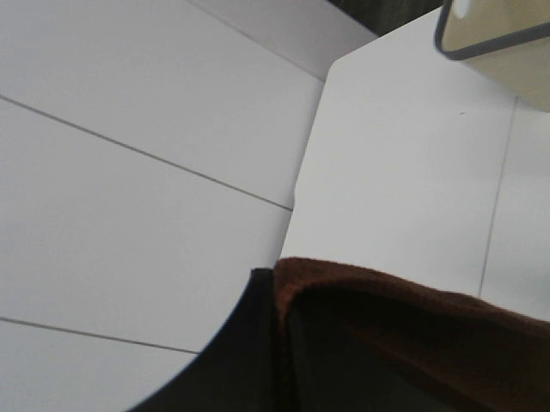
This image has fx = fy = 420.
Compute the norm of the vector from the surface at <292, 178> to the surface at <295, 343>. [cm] approx. 111.8 cm
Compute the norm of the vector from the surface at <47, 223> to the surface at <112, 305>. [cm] approx. 22.2 cm
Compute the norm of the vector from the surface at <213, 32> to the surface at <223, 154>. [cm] approx. 31.7 cm
